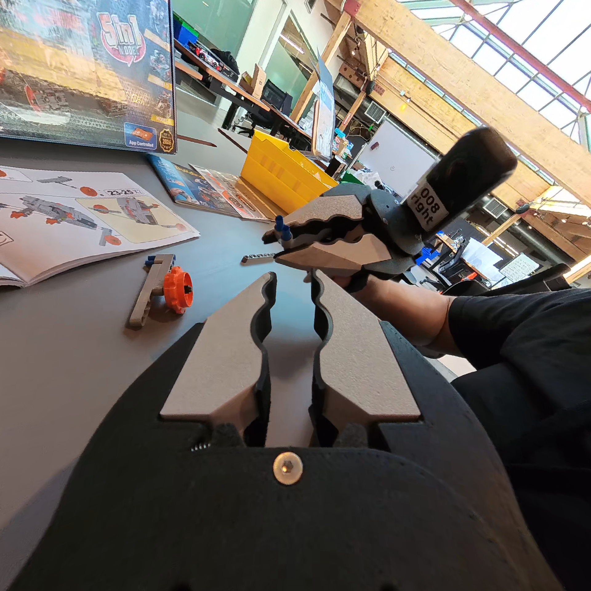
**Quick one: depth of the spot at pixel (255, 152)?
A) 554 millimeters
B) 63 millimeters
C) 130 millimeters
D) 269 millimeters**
A)

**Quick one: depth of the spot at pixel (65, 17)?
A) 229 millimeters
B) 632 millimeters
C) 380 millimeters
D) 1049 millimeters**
A)

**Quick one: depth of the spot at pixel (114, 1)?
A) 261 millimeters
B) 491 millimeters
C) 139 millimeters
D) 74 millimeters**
A)

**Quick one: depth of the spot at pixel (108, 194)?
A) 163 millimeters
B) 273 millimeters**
B)

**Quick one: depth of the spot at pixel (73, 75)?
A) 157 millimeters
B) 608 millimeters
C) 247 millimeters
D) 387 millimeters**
C)

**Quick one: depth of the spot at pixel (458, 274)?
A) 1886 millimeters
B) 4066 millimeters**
B)

